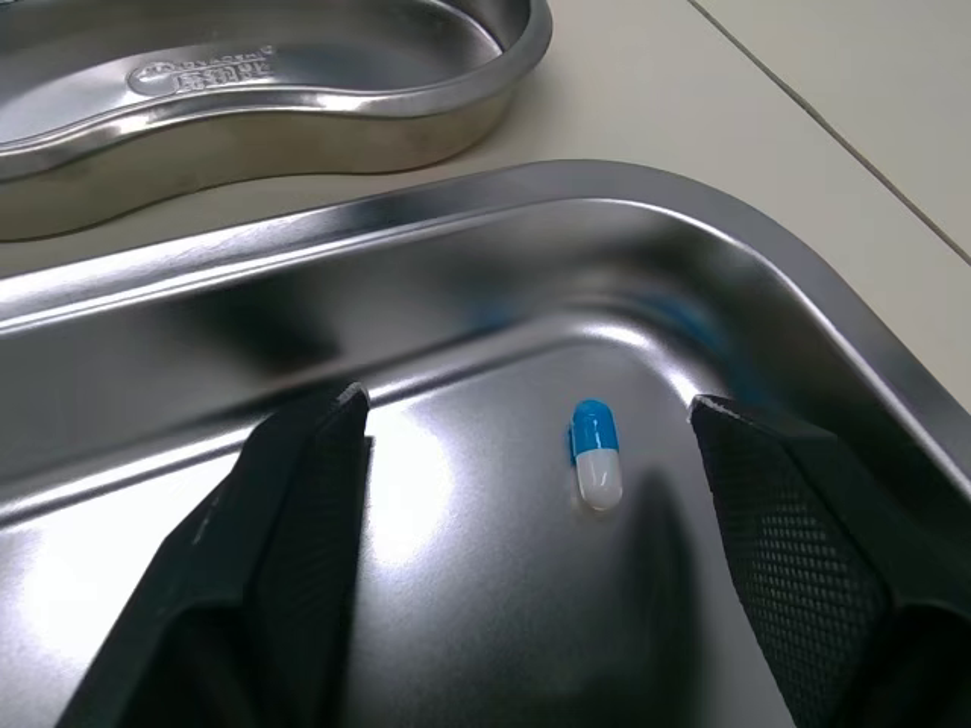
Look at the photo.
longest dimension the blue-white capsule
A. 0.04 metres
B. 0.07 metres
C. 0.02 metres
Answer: C.
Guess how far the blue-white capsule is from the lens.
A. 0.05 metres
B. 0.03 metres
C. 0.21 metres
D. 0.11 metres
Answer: D.
